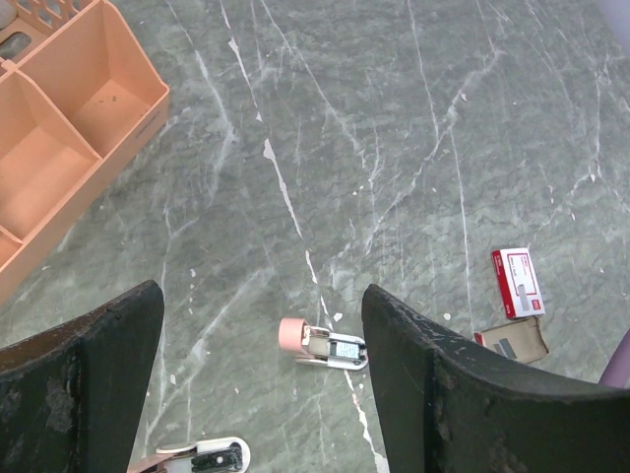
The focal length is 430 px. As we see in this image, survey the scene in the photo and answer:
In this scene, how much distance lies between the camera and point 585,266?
1.635 feet

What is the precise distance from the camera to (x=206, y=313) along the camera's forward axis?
33.1cm

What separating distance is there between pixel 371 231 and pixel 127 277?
0.729 ft

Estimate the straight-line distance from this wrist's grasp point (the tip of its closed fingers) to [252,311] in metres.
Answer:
0.204

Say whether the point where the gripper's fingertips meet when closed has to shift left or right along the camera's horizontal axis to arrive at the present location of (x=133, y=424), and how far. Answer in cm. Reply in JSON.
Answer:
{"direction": "left", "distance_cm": 3.2}

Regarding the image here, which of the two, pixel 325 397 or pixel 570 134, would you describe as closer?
pixel 325 397

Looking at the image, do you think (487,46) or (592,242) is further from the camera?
(487,46)

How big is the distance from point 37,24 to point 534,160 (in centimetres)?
53.4

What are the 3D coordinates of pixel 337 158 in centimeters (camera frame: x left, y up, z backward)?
(-2.1, 7.7, -42.3)

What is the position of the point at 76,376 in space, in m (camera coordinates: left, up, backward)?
(0.048, -0.028, -0.081)

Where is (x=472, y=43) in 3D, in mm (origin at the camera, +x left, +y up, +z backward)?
(-197, 243, -554)

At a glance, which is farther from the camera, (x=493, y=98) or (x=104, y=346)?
(x=493, y=98)

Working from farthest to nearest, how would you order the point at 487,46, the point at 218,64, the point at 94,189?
the point at 487,46 > the point at 218,64 > the point at 94,189

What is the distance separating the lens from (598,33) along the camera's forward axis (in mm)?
663

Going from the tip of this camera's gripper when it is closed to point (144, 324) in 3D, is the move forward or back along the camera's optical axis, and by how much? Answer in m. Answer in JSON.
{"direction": "back", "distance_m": 0.025}

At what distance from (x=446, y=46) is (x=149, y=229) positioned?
1.384 ft

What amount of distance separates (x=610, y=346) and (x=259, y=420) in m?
0.388

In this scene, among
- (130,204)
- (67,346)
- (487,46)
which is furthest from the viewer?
(487,46)

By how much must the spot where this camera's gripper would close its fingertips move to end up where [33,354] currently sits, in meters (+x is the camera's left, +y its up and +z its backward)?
(0.036, -0.004, 0.071)

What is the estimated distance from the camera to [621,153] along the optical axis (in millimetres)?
590

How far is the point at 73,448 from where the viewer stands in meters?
0.080

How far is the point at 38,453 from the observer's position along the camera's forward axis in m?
0.068

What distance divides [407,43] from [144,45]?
300mm

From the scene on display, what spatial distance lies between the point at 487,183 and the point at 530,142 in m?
0.100

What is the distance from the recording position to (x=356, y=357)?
0.349 meters

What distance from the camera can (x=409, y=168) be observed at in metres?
0.453

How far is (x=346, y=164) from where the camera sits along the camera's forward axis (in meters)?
0.425
